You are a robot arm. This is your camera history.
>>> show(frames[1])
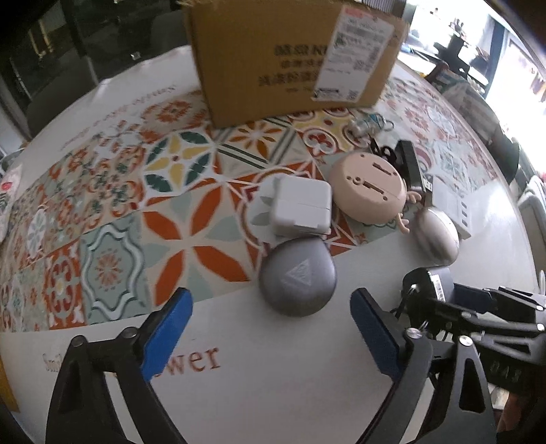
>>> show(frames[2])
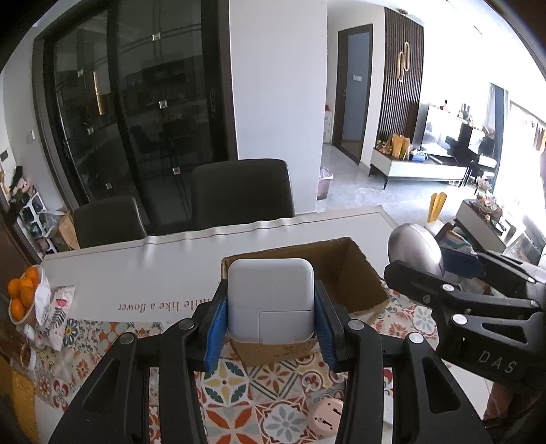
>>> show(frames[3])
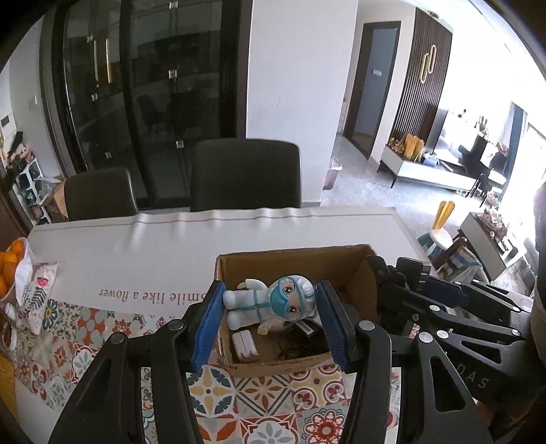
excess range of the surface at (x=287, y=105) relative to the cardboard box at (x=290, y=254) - 77.7 cm.
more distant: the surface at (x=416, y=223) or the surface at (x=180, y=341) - The surface at (x=416, y=223).
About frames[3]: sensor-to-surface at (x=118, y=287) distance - 35.7 cm.
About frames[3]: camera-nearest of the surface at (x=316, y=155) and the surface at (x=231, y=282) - The surface at (x=231, y=282).
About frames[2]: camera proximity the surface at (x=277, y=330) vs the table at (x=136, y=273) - The surface at (x=277, y=330).
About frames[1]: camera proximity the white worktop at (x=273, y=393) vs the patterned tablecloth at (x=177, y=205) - The white worktop.
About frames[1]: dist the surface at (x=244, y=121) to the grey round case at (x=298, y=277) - 17.8 cm.
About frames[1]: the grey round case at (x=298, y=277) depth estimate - 12.7 cm.
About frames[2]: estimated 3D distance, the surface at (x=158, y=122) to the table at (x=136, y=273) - 108.6 cm.
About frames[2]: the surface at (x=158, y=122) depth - 108.3 cm.
